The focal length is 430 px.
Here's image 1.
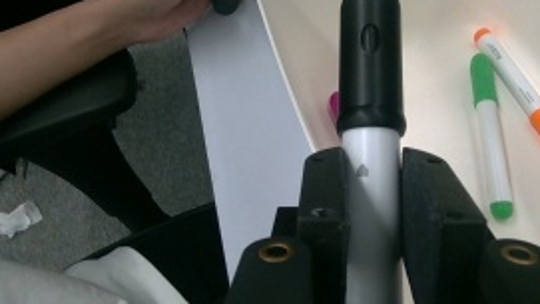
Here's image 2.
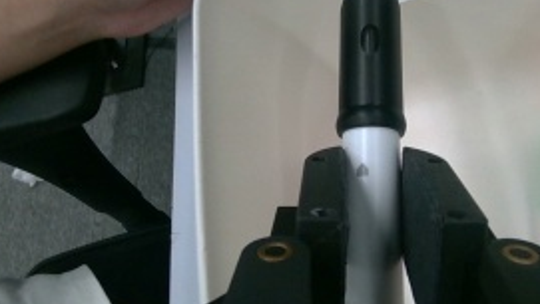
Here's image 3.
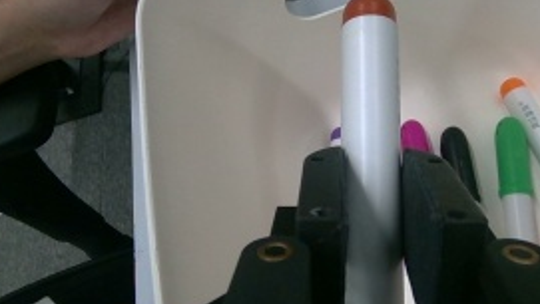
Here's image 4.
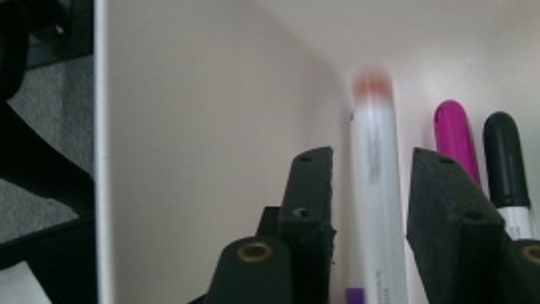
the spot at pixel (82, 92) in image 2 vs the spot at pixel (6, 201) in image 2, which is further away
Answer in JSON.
{"estimate": "spot at pixel (6, 201) in image 2"}
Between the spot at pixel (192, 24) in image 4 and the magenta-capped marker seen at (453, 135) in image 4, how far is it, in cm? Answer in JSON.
{"estimate_cm": 12.4}
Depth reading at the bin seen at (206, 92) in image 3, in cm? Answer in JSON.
{"estimate_cm": 17.9}
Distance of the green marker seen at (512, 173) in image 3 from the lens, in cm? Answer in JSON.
{"estimate_cm": 20.6}
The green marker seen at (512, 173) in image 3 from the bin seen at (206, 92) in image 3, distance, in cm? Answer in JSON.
{"estimate_cm": 15.5}
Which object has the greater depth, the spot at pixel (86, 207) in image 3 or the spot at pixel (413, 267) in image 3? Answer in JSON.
{"estimate": "spot at pixel (86, 207) in image 3"}
